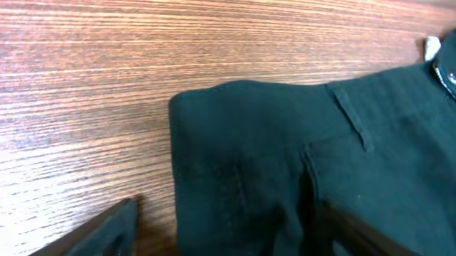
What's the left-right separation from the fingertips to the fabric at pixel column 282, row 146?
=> right: 3.1 centimeters
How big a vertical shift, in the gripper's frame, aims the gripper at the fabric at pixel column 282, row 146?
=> up: 0.7 centimeters
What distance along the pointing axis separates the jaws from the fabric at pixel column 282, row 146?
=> 4.0 centimeters
